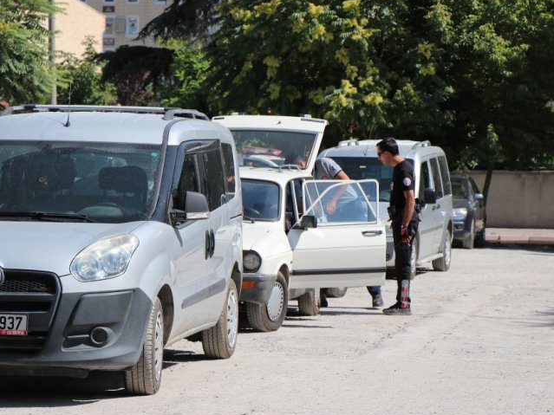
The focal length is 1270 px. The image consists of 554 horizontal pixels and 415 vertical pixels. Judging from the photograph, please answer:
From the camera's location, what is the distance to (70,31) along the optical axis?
237 feet

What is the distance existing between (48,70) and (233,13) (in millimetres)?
5186

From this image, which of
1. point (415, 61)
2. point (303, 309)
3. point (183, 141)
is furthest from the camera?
point (415, 61)

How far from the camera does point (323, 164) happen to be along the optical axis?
16054 millimetres

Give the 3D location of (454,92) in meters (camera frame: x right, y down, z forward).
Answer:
(4.34, -2.82, 31.19)

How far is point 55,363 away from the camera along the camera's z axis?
308 inches

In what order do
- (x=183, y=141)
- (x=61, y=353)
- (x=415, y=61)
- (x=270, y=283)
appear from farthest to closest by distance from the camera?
(x=415, y=61)
(x=270, y=283)
(x=183, y=141)
(x=61, y=353)

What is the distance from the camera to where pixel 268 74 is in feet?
97.4

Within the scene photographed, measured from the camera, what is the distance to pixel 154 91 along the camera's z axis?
133 feet

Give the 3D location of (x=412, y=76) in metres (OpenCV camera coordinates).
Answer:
(3.26, -3.16, 30.77)

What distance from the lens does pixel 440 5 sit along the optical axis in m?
30.2

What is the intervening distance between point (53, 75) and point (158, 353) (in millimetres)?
19542

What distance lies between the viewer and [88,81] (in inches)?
2096

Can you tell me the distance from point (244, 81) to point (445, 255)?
10.3 metres

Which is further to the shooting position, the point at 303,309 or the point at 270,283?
the point at 303,309

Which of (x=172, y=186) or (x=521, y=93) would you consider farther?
(x=521, y=93)

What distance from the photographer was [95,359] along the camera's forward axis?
7856 mm

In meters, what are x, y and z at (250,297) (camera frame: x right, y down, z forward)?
(-0.24, 0.84, 11.90)

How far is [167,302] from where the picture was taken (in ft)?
28.3

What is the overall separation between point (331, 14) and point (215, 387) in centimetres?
2092

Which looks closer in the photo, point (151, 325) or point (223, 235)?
point (151, 325)

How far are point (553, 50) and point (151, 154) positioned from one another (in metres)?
23.4

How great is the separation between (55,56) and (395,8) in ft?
26.5
